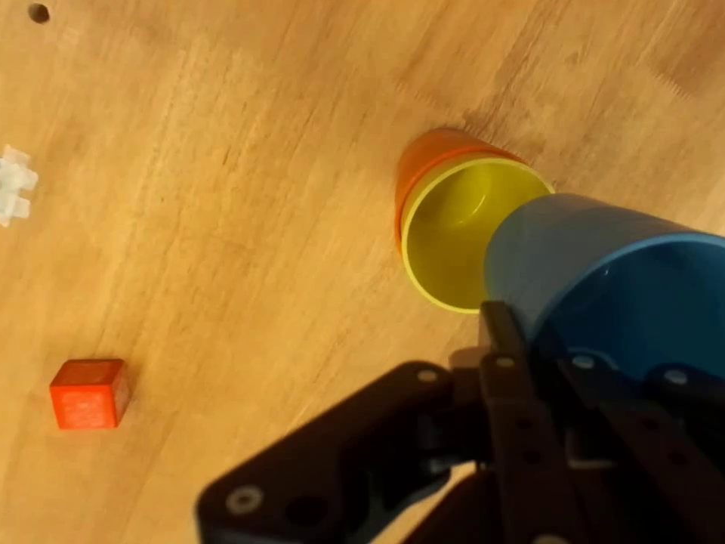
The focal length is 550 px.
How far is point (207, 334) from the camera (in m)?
0.38
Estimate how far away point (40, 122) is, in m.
0.30
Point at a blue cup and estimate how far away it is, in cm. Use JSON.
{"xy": [633, 289], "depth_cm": 20.4}
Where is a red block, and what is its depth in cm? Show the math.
Pixel: (89, 386)
Endpoints: (89, 360), (89, 428)
Span in the image = 428 − 360 = 68 px
Actual span ≈ 4.4 cm
Depth = focal length × actual span / span in the image = 550 × 4.4 / 68 = 35.6 cm
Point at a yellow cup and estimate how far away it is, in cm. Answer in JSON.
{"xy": [478, 186], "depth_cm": 33.4}
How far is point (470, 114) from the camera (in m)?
0.33
